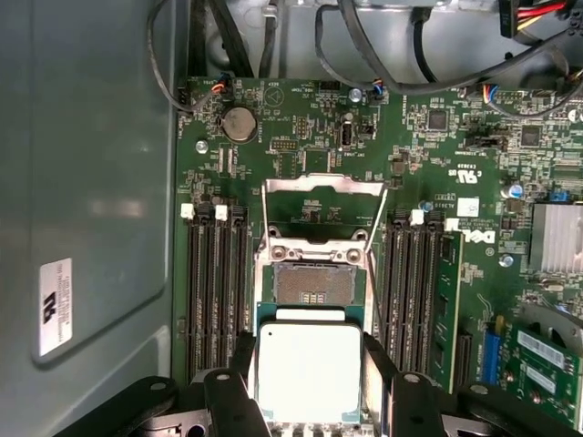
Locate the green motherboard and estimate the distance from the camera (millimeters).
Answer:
(428,183), 226 millimeters

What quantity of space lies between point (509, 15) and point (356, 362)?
0.189 metres

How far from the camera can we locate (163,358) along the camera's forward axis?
9.15 inches

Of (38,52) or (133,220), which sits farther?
(133,220)

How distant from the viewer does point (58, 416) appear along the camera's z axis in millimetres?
127

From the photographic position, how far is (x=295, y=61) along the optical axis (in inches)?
9.39

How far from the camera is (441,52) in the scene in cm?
23.4

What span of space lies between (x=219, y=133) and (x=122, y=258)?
10.0 centimetres

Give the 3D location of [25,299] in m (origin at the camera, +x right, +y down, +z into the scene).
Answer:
(-0.080, 0.022, 0.108)

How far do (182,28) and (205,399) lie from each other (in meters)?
0.223

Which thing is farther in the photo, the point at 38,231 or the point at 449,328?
the point at 449,328

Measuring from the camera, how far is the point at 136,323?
0.186 m

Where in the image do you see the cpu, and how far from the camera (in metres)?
(309, 370), 0.147 metres

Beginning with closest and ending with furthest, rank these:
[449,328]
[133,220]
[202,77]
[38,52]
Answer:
1. [38,52]
2. [133,220]
3. [449,328]
4. [202,77]

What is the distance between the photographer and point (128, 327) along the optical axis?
0.178 metres

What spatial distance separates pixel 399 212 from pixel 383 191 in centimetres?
4.3

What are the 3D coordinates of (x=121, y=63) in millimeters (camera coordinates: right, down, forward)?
(-75, -72, 159)

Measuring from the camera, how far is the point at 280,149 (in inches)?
8.91

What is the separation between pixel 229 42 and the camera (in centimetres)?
23.2
